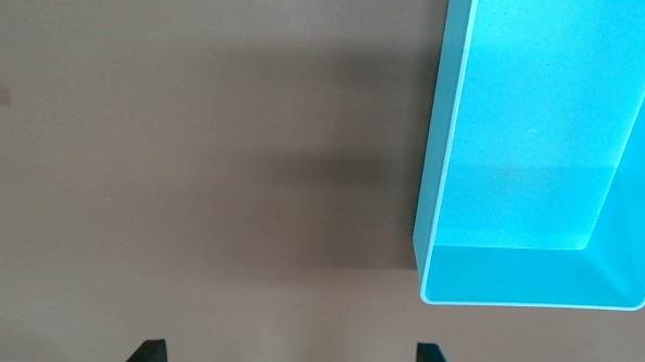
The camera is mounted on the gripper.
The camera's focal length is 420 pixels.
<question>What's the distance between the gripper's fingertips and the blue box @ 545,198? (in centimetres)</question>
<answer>43.7 cm</answer>
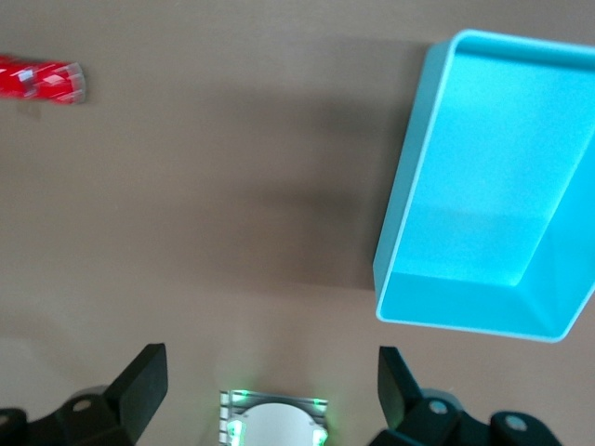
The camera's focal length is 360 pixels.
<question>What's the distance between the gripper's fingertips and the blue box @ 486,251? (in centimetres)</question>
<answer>44.3 cm</answer>
